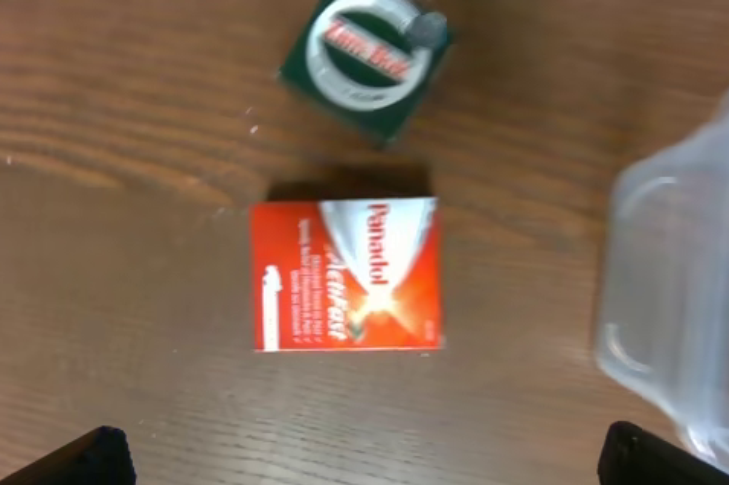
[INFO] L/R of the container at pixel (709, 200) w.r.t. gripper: Right.
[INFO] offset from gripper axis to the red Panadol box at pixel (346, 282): 2 millimeters to the left, 31 millimeters down.
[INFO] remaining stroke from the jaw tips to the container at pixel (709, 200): 171 millimeters.
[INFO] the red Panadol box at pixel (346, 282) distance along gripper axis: 133 millimeters.
